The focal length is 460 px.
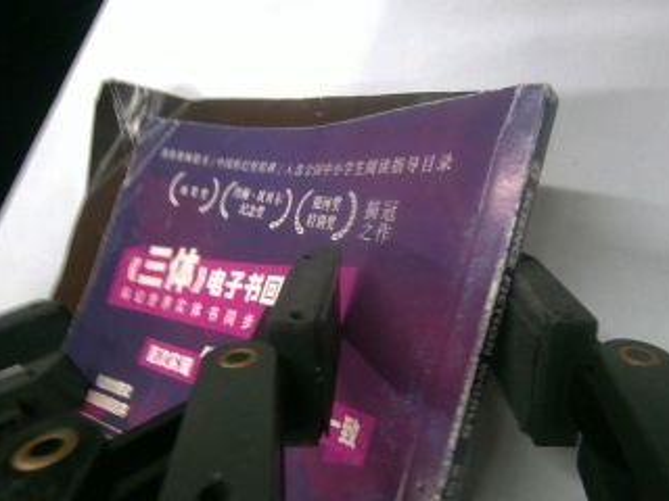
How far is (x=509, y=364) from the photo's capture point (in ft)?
0.257

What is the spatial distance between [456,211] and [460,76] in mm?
69

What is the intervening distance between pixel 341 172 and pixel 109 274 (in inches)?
4.92

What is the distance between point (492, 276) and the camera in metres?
0.080

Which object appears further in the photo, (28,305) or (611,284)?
(28,305)

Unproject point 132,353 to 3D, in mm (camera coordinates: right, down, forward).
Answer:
(-74, 38, 173)

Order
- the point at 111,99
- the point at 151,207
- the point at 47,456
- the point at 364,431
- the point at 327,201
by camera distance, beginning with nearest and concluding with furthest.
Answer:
the point at 47,456 → the point at 364,431 → the point at 327,201 → the point at 151,207 → the point at 111,99

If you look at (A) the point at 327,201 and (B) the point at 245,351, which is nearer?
(B) the point at 245,351

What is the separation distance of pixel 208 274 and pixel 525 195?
114mm

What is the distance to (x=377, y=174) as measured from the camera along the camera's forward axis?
110 mm

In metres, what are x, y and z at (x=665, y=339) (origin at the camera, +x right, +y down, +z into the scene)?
(0.066, 0.018, 0.085)

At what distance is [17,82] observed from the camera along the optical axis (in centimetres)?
86.8

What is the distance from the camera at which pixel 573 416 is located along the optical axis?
0.068m

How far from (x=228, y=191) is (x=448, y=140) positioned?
0.312 ft

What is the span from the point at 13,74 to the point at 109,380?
0.919m

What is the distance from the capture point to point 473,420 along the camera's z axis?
7.7 cm

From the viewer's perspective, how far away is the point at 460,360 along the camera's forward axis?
0.079m

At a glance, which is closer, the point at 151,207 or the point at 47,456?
the point at 47,456

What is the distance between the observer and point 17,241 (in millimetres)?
315

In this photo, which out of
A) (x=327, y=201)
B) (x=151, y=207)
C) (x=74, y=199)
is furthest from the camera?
(x=74, y=199)

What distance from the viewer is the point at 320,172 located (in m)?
0.131

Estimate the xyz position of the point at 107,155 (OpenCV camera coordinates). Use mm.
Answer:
(-111, -47, 233)

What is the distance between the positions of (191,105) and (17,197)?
0.205 meters
